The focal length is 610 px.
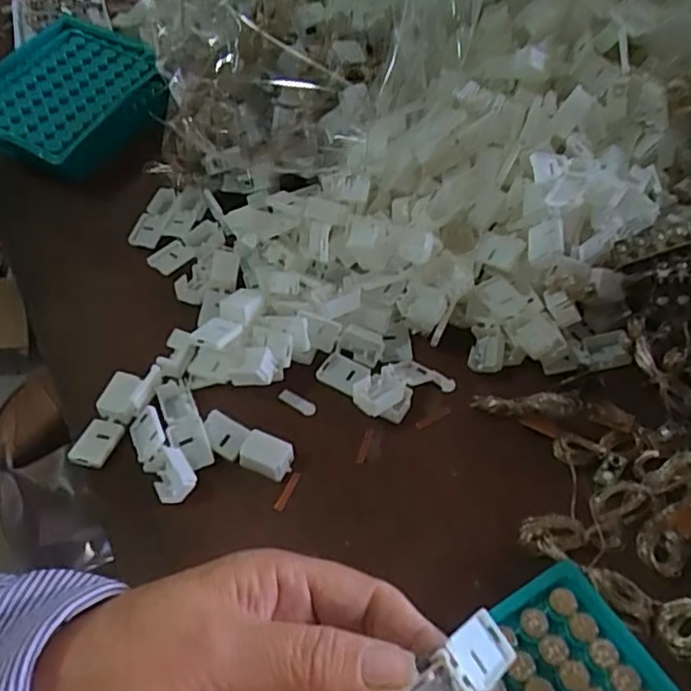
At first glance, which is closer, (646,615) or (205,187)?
(646,615)

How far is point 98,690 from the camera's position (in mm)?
193

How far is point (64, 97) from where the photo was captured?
1.579ft

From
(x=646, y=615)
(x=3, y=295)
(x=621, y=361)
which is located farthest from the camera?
(x=3, y=295)

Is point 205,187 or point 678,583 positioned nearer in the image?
point 678,583

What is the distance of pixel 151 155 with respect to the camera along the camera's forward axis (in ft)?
1.536

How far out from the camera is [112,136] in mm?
475

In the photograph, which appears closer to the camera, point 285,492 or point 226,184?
point 285,492

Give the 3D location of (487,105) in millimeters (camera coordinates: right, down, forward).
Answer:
(94, -159, 406)

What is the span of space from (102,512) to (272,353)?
12.1 cm

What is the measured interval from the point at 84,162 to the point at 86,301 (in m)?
0.178

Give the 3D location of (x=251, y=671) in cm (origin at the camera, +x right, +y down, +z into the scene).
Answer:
(-2.9, 10.1, 19.0)

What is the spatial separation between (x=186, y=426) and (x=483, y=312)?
184 mm

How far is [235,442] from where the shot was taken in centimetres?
33.1

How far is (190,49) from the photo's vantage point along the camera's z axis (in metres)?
0.419

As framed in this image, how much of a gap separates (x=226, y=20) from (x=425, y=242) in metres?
0.205

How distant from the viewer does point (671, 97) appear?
0.397m

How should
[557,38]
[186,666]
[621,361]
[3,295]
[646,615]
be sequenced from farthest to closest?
1. [3,295]
2. [557,38]
3. [621,361]
4. [646,615]
5. [186,666]

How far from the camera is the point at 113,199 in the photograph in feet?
1.638

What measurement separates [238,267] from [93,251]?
0.218m

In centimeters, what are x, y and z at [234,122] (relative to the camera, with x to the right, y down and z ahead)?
(-7.8, -15.7, 43.3)

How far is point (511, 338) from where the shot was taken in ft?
1.179

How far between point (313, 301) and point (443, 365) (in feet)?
0.287
